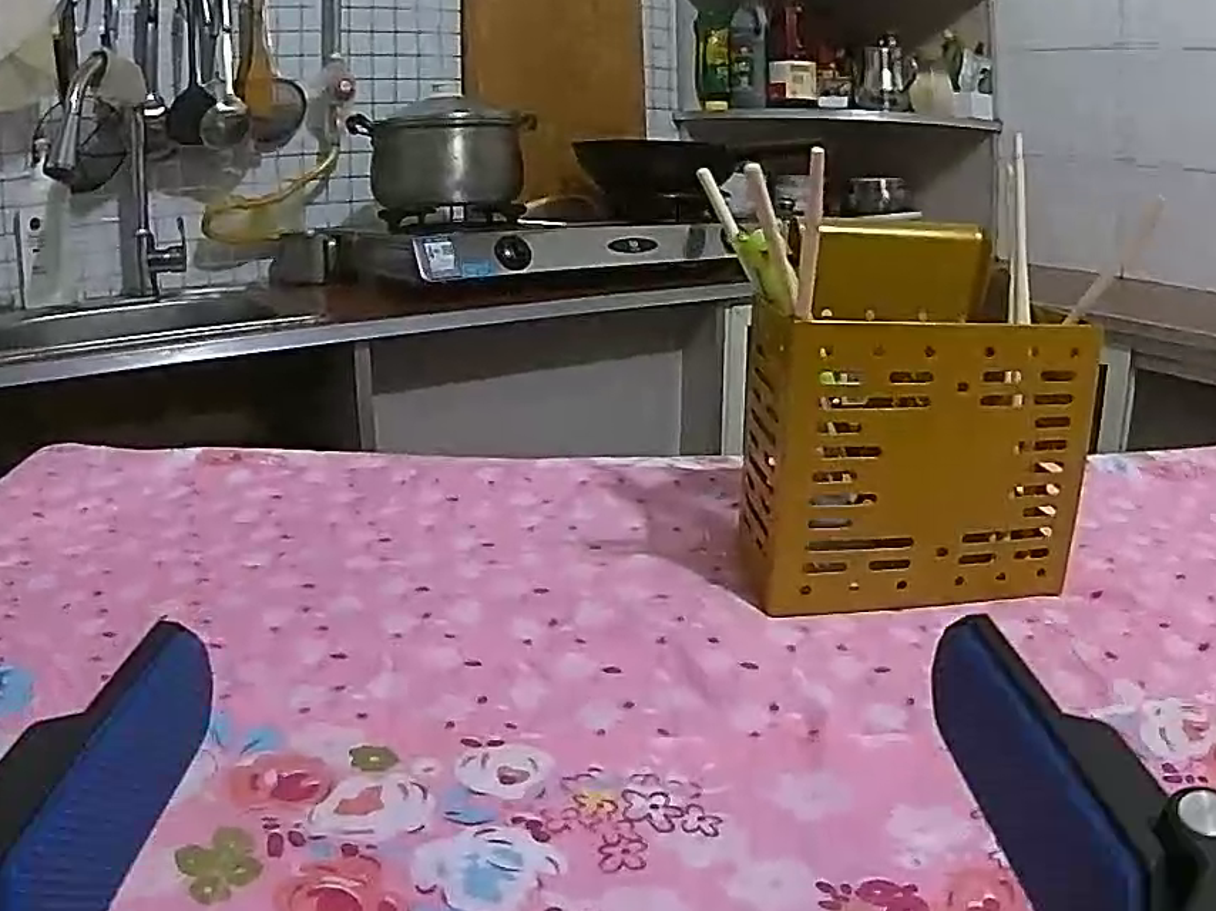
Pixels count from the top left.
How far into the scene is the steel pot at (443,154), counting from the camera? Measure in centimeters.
The depth is 129.1 cm.
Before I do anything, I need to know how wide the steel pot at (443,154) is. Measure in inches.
Probably around 9.1 in.
